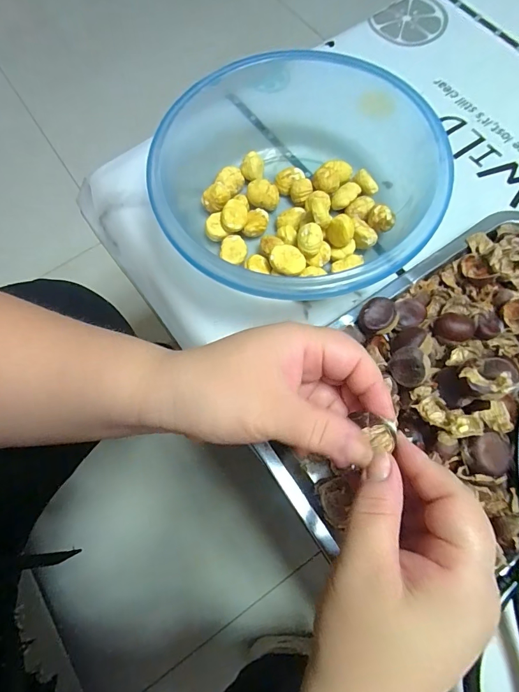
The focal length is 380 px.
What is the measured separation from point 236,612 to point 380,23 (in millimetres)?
870

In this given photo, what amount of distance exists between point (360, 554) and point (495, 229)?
28.8 cm

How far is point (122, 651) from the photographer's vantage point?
0.624 meters

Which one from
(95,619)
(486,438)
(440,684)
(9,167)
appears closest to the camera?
(440,684)

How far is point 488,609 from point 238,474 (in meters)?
0.594

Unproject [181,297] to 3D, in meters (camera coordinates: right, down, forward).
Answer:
(-0.071, -0.044, 0.344)

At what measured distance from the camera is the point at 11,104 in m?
1.163

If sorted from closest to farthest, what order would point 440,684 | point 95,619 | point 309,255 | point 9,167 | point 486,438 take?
point 440,684 < point 486,438 < point 309,255 < point 95,619 < point 9,167

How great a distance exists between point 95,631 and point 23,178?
115.4 centimetres

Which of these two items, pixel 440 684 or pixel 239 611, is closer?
pixel 440 684

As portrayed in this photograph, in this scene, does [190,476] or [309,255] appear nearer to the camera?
[309,255]

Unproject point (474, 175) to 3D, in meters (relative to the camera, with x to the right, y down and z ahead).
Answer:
(0.205, -0.162, 0.362)

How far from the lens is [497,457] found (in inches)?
9.84

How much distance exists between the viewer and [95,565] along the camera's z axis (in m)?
0.677

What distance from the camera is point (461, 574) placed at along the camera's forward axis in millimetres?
158

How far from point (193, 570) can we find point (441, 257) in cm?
65.5

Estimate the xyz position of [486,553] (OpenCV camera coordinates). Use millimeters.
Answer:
(97, 89, 162)

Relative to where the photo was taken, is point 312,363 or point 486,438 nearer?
point 312,363

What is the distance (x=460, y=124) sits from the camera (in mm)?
378

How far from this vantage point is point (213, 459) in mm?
725

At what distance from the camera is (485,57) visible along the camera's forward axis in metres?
0.405

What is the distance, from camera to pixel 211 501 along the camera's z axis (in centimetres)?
71.3

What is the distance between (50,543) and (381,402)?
728 mm
